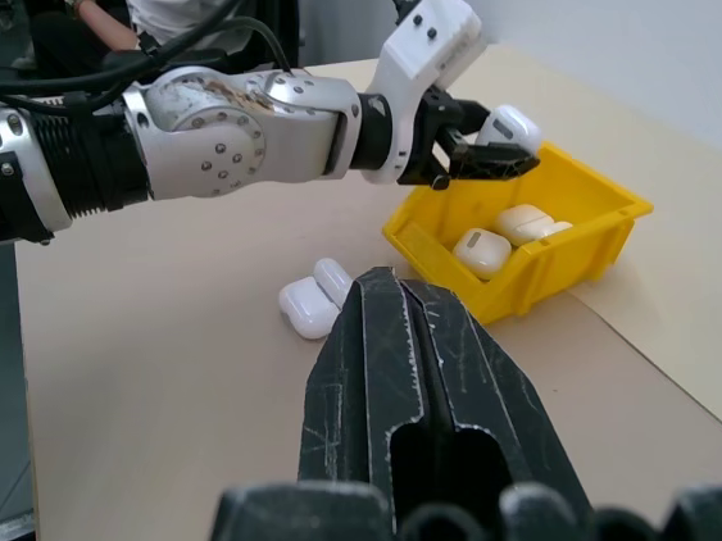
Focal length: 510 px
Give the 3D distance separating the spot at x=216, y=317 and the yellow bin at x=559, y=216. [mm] That's roughly 314 mm.
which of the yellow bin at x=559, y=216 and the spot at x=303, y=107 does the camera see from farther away The yellow bin at x=559, y=216 is further.
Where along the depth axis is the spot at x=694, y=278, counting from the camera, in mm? 436 mm from the camera.
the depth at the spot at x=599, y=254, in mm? Its depth is about 409 mm.
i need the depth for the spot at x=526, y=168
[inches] Roughly 14.6 in.
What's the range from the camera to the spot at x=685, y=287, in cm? It's about 42.6 cm away.
